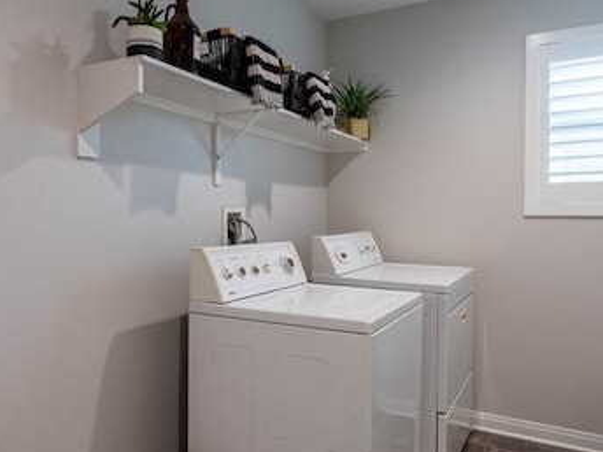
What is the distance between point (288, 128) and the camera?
2246 millimetres

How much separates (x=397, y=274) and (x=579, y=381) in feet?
3.41

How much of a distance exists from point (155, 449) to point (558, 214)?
2113 mm

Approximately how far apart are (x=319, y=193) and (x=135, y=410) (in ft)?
5.64

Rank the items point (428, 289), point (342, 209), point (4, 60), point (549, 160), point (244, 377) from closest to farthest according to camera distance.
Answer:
point (4, 60), point (244, 377), point (428, 289), point (549, 160), point (342, 209)

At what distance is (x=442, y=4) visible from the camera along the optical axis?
2.67 metres

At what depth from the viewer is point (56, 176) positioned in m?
1.30

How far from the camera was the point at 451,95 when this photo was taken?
105 inches

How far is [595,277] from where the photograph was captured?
2387mm

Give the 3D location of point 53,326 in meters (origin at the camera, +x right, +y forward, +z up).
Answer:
(-0.70, 1.30, -0.28)

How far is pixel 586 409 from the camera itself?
242 cm

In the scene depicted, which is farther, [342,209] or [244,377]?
[342,209]

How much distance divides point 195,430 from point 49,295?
629mm

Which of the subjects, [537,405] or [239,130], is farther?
[537,405]

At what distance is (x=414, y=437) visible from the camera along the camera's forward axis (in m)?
1.66

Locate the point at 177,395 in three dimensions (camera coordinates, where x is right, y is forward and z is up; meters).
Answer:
(-0.47, 1.75, -0.63)

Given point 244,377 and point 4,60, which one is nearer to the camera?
point 4,60

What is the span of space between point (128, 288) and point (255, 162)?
35.6 inches

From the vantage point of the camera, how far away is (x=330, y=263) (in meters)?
2.23

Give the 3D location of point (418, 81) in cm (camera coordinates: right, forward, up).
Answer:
(65, 274, 82)

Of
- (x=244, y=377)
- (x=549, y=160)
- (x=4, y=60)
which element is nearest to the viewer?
(x=4, y=60)

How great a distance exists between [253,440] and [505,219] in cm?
178

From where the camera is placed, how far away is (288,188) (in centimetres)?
253
